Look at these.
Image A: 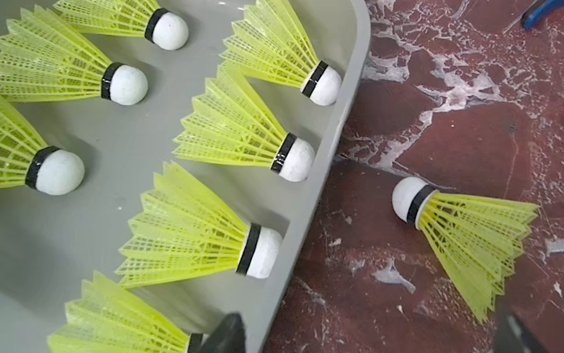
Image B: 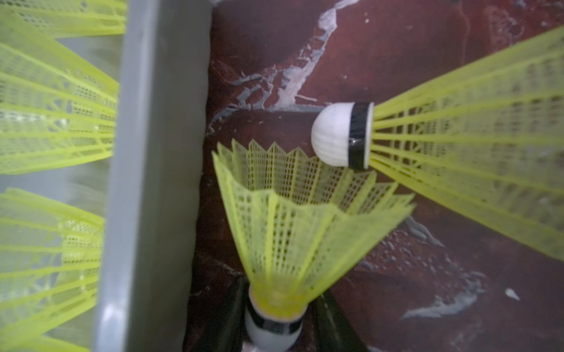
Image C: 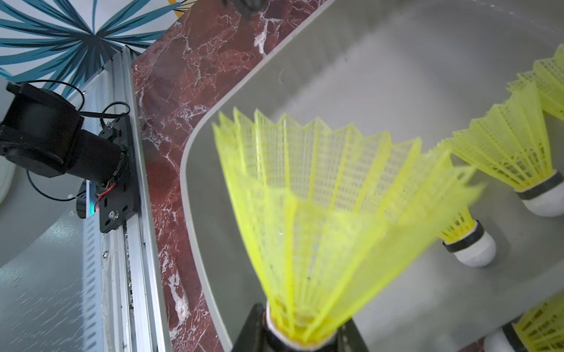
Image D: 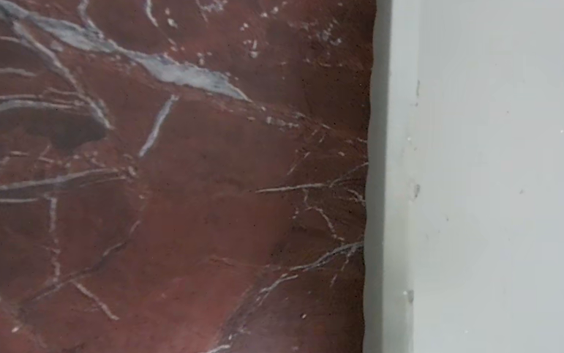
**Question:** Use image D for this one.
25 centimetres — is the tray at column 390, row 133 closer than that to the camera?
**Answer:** Yep.

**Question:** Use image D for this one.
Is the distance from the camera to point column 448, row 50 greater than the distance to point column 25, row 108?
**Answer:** Yep.

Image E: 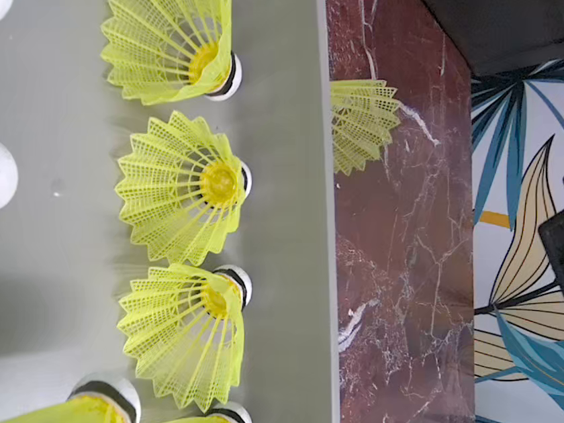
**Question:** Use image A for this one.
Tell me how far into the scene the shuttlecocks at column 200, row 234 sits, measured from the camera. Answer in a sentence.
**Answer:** The shuttlecocks at column 200, row 234 sit 22.9 centimetres from the camera.

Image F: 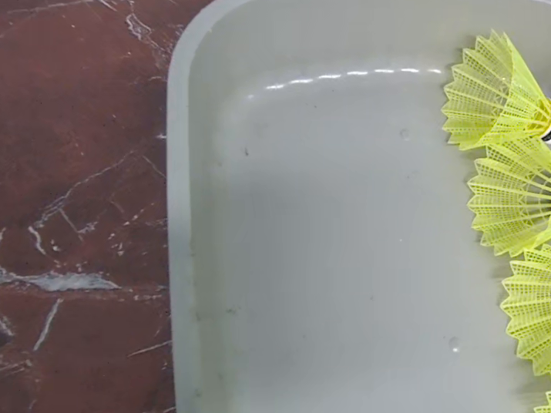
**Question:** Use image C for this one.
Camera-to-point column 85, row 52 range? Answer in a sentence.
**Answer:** From the lens, point column 85, row 52 is about 57.1 centimetres away.

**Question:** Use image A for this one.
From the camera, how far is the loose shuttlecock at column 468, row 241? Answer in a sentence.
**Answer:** The estimated depth of the loose shuttlecock at column 468, row 241 from the camera is 20.4 centimetres.

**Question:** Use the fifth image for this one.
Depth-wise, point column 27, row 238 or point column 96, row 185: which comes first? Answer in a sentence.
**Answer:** Of point column 27, row 238 and point column 96, row 185, the camera is closer to point column 27, row 238.

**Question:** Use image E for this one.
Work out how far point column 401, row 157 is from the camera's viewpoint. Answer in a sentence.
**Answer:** Point column 401, row 157 has a depth from the camera of 52.1 centimetres.

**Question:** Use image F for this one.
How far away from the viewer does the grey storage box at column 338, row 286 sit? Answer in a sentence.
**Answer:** The distance between the lens and the grey storage box at column 338, row 286 is 27.1 centimetres.

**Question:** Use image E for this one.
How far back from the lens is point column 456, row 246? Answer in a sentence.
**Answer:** From the lens, point column 456, row 246 is about 65.5 centimetres away.

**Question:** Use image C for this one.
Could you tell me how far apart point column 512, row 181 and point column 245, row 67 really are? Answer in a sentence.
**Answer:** Between point column 512, row 181 and point column 245, row 67, the distance is 33.3 centimetres.

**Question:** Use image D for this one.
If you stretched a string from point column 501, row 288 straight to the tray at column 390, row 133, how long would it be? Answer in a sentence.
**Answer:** The Euclidean distance from point column 501, row 288 to the tray at column 390, row 133 measures 11.0 centimetres.

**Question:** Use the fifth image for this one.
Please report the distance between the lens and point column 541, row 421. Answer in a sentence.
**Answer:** From the lens, point column 541, row 421 is about 72.2 centimetres away.

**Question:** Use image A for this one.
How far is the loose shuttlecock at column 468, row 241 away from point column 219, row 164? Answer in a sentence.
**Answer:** The estimated distance from point column 219, row 164 to the loose shuttlecock at column 468, row 241 is 16.6 centimetres.

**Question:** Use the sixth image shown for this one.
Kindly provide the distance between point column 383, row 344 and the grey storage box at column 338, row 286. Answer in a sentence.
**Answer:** The estimated distance from the grey storage box at column 338, row 286 to point column 383, row 344 is 3.6 centimetres.

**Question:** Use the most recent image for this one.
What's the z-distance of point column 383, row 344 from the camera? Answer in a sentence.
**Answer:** The z-distance from the camera to point column 383, row 344 is 26.1 centimetres.

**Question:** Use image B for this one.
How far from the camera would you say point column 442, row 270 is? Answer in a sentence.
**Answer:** The image puts point column 442, row 270 at a depth of 9.2 centimetres.

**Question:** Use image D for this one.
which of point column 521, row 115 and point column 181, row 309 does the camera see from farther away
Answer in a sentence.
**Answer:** In terms of distance to the camera, between point column 521, row 115 and point column 181, row 309 the larger belongs to point column 521, row 115.

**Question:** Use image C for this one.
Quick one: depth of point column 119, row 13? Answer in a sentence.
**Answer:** Point column 119, row 13 has a depth from the camera of 53.9 centimetres.

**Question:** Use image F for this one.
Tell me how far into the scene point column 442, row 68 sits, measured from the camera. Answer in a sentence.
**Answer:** Relative to the camera, point column 442, row 68 sits at a depth of 31.5 centimetres.

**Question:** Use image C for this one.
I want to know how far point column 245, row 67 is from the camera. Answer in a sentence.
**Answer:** Looking through the camera, point column 245, row 67 is about 37.1 centimetres away.

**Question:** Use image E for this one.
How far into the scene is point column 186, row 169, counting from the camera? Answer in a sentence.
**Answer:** The distance between the lens and point column 186, row 169 is 23.7 centimetres.

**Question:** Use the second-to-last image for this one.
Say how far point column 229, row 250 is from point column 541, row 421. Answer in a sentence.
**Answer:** Between point column 229, row 250 and point column 541, row 421, the distance is 63.3 centimetres.

